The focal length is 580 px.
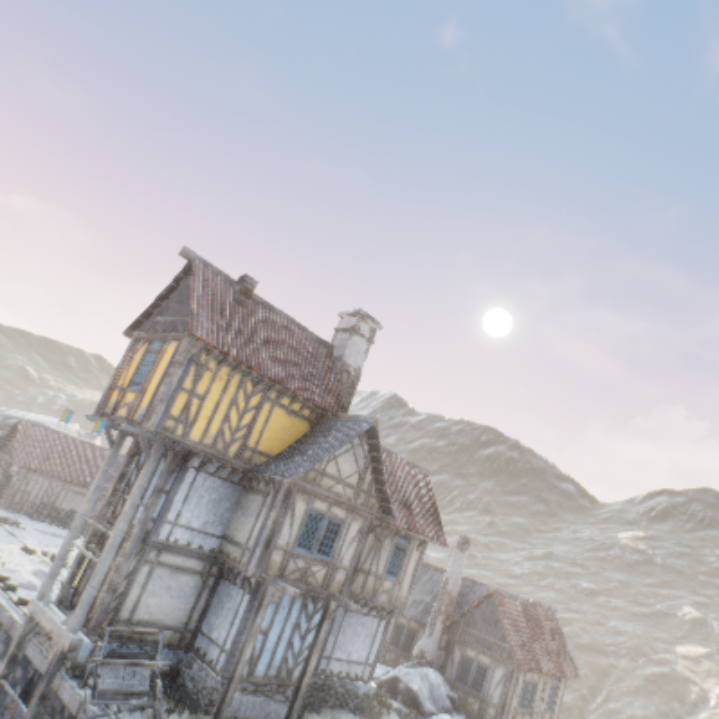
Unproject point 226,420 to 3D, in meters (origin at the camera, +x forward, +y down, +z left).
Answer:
(18.83, 2.04, 4.21)

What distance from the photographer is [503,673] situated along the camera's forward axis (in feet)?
88.5

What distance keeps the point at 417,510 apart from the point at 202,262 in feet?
43.2

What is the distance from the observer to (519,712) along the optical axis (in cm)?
2714

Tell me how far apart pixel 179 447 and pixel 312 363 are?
241 inches

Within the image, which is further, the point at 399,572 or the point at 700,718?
the point at 700,718

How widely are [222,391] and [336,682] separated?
474 inches

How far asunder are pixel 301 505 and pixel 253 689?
5.70 meters

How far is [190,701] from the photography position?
16745mm

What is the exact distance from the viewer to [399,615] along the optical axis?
32.9 meters

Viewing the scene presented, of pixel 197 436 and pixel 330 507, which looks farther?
pixel 330 507

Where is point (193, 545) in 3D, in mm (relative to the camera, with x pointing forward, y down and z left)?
(18890, 6065, 5279)

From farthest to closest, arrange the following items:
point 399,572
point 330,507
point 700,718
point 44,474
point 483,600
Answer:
1. point 700,718
2. point 44,474
3. point 483,600
4. point 399,572
5. point 330,507

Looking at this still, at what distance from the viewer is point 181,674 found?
60.4 ft

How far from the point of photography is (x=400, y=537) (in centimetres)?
2318

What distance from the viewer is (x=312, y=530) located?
19059 mm

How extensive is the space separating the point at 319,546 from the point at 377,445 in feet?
12.7

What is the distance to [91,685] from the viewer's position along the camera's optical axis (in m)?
15.9

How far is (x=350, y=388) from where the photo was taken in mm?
24123

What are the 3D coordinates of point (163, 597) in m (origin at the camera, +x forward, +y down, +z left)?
(18.23, 7.47, 6.04)

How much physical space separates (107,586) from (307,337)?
11.0 metres

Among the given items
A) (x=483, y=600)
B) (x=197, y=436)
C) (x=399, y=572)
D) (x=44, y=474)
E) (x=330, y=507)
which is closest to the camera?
(x=197, y=436)

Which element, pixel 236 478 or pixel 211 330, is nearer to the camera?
pixel 211 330
